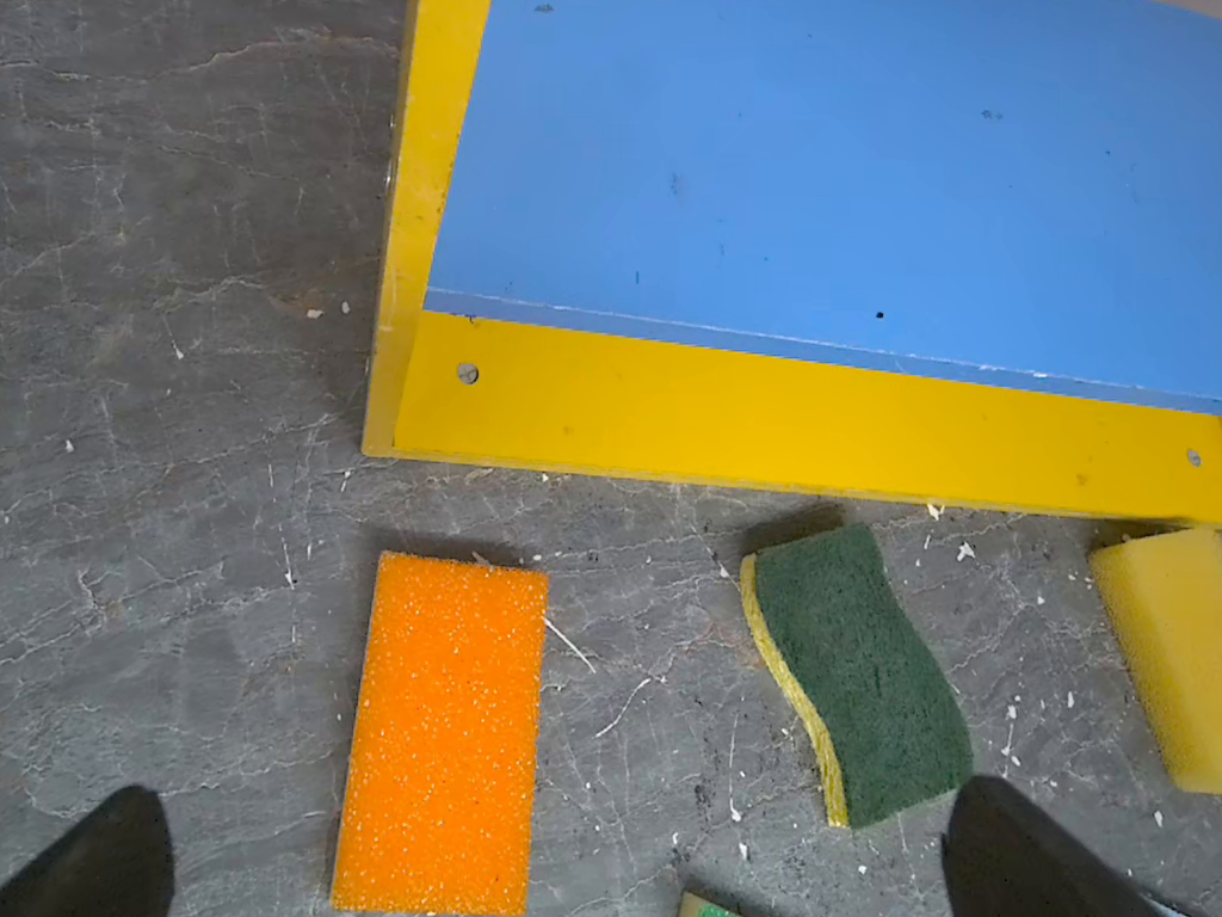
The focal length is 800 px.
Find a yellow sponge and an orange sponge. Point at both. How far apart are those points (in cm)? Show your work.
Yellow sponge: pixel (1211, 688), depth ≈ 38.8 cm
Orange sponge: pixel (448, 707), depth ≈ 30.2 cm
Difference across the image ≈ 35.9 cm
Depth difference = 38.8 − 30.2 = 8.6 cm
Distance = √(difference across the image² + depth difference²) = √(35.9² + 8.6²) = 36.9 cm
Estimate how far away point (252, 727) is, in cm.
30.2
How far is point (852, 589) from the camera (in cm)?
36.2
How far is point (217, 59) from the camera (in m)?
0.405
